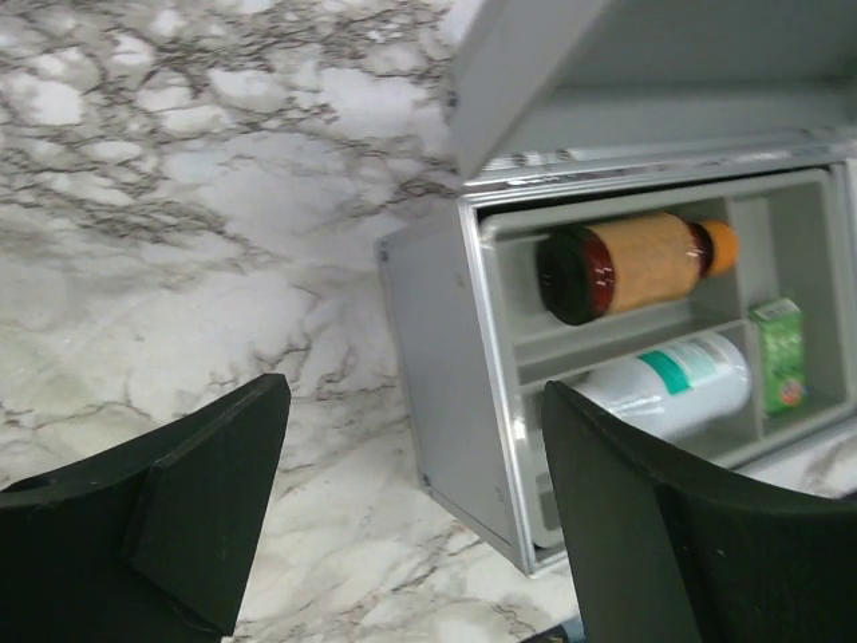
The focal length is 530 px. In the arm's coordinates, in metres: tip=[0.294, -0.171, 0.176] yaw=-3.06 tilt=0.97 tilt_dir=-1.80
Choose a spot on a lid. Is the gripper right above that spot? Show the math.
Lid: pixel (552, 74)
Going straight down, the gripper lands at: (307, 369)
Error right in the picture ≈ 0.032 m
Error up in the picture ≈ 0.088 m
Picture right, in the arm's axes = (cos(yaw), sin(yaw)) = (cos(-3.06), sin(-3.06)) = (-0.997, -0.082)
Picture up, in the arm's axes = (-sin(yaw), cos(yaw)) = (0.082, -0.997)
Move = error right · picture right + error up · picture up = 0.032 · (-0.997, -0.082) + 0.088 · (0.082, -0.997) = (-0.025, -0.090) m
New position = tip + move = (0.294, -0.171) + (-0.025, -0.090) = (0.269, -0.261) m
Length of the move = √((-0.025)² + (-0.090)²) = 0.093 m
Lined up (within 0.02 m)? 0.093 ≥ 0.02, so no
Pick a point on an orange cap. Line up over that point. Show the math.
Orange cap: pixel (725, 240)
Going straight down, the gripper lands at: (307, 369)
Error right in the picture ≈ 0.183 m
Error up in the picture ≈ 0.065 m
Picture right, in the arm's axes = (cos(yaw), sin(yaw)) = (cos(-3.06), sin(-3.06)) = (-0.997, -0.082)
Picture up, in the arm's axes = (-sin(yaw), cos(yaw)) = (0.082, -0.997)
Move = error right · picture right + error up · picture up = 0.183 · (-0.997, -0.082) + 0.065 · (0.082, -0.997) = (-0.177, -0.080) m
New position = tip + move = (0.294, -0.171) + (-0.177, -0.080) = (0.117, -0.251) m
Length of the move = √((-0.177)² + (-0.080)²) = 0.194 m
Lined up before moving (within 0.02 m)? 0.194 ≥ 0.02, so no
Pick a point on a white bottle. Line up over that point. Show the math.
White bottle: pixel (671, 389)
Going straight down, the gripper lands at: (307, 369)
Error right in the picture ≈ 0.141 m
Error up in the picture ≈ -0.007 m
Picture right, in the arm's axes = (cos(yaw), sin(yaw)) = (cos(-3.06), sin(-3.06)) = (-0.997, -0.082)
Picture up, in the arm's axes = (-sin(yaw), cos(yaw)) = (0.082, -0.997)
Move = error right · picture right + error up · picture up = 0.141 · (-0.997, -0.082) + (-0.007) · (0.082, -0.997) = (-0.141, -0.005) m
New position = tip + move = (0.294, -0.171) + (-0.141, -0.005) = (0.153, -0.176) m
Length of the move = √((-0.141)² + (-0.005)²) = 0.141 m
Lined up before moving (within 0.02 m)? 0.141 ≥ 0.02, so no
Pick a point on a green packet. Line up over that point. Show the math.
Green packet: pixel (778, 320)
Going straight down, the gripper lands at: (307, 369)
Error right in the picture ≈ 0.248 m
Error up in the picture ≈ 0.026 m
Picture right, in the arm's axes = (cos(yaw), sin(yaw)) = (cos(-3.06), sin(-3.06)) = (-0.997, -0.082)
Picture up, in the arm's axes = (-sin(yaw), cos(yaw)) = (0.082, -0.997)
Move = error right · picture right + error up · picture up = 0.248 · (-0.997, -0.082) + 0.026 · (0.082, -0.997) = (-0.245, -0.046) m
New position = tip + move = (0.294, -0.171) + (-0.245, -0.046) = (0.049, -0.217) m
Length of the move = √((-0.245)² + (-0.046)²) = 0.249 m
Lined up before moving (within 0.02 m)? 0.249 ≥ 0.02, so no
